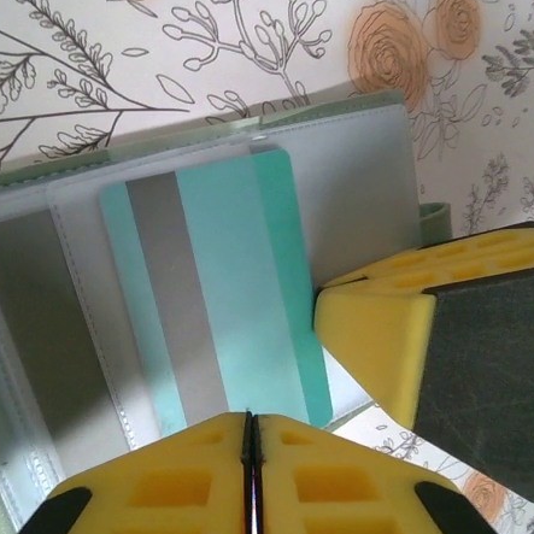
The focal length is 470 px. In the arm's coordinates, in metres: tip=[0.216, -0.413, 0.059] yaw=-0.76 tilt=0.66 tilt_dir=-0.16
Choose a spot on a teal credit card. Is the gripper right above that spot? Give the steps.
Teal credit card: at (228, 299)
Spot straight below the gripper: (186, 389)
Offset right in the picture: about 0.012 m
Offset up in the picture: about 0.022 m
Picture right, in the arm's axes = (cos(yaw), sin(yaw)) = (cos(-0.76), sin(-0.76)) = (0.725, -0.689)
Picture up, in the arm's axes = (-sin(yaw), cos(yaw)) = (0.689, 0.725)
Move = offset right * picture right + offset up * picture up = 0.012 * (0.725, -0.689) + 0.022 * (0.689, 0.725) = (0.024, 0.008) m
Goal = tip + move = (0.216, -0.413) + (0.024, 0.008) = (0.240, -0.405) m
Length of the move = sqrt(0.024^2 + 0.008^2) = 0.025 m
Lined up (within 0.02 m)? 0.025 >= 0.02, so no
